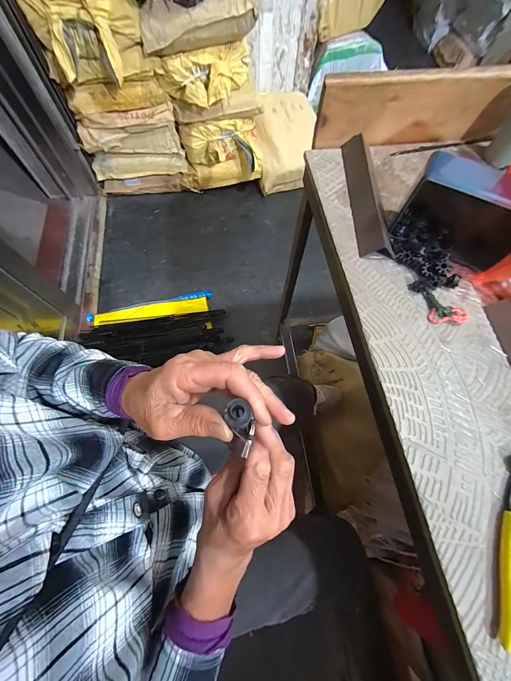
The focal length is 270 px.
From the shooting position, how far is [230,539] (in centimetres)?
19.5

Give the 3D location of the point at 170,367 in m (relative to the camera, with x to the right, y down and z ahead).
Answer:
(-0.058, 0.019, 0.187)

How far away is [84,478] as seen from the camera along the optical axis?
22.6 centimetres

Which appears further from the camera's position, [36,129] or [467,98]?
[36,129]

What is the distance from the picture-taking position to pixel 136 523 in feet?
0.868

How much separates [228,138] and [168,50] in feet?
1.316

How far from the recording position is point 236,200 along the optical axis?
5.294 ft

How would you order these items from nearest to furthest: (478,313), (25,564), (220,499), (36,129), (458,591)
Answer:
(25,564) → (220,499) → (458,591) → (478,313) → (36,129)

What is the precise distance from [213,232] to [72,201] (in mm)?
889

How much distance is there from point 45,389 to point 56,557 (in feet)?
0.453

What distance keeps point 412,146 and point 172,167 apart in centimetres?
137.6

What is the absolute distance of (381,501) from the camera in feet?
2.527

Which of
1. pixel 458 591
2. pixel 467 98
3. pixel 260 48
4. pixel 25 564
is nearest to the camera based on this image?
pixel 25 564

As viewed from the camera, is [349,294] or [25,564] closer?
[25,564]

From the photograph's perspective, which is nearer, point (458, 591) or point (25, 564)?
point (25, 564)

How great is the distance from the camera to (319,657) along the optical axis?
115.1 cm

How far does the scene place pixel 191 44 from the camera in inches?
43.44

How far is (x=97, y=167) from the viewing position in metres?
1.414

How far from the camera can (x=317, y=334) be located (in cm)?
123.2

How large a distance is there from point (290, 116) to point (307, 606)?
211.2cm

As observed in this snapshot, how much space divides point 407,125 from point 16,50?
1.528 meters

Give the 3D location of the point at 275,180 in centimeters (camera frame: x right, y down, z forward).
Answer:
(11.6, -94.0, 159.9)

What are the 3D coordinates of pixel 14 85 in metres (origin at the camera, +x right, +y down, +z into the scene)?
(-1.027, -1.089, 1.159)
